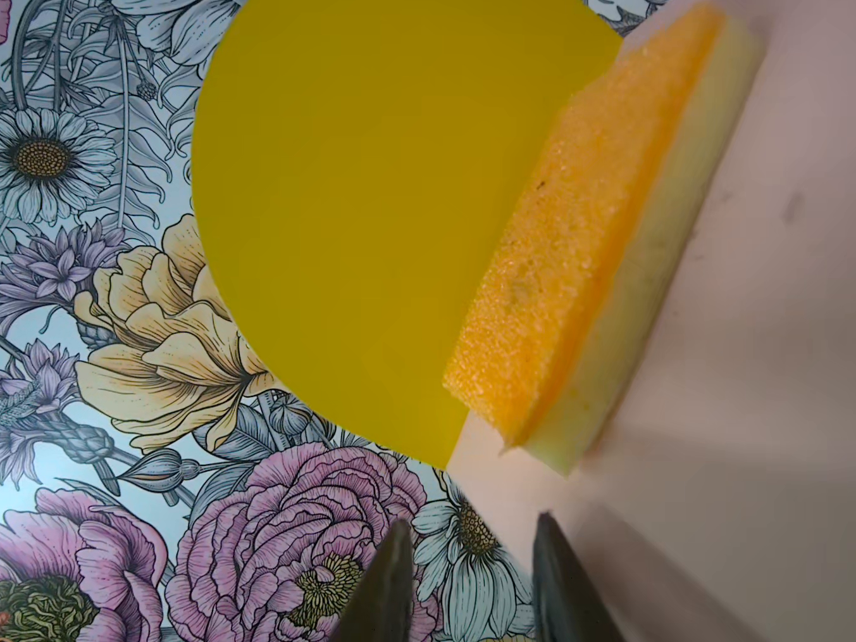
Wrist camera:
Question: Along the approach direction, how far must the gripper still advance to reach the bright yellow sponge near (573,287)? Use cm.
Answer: 3.4

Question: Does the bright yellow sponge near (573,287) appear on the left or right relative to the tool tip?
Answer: right

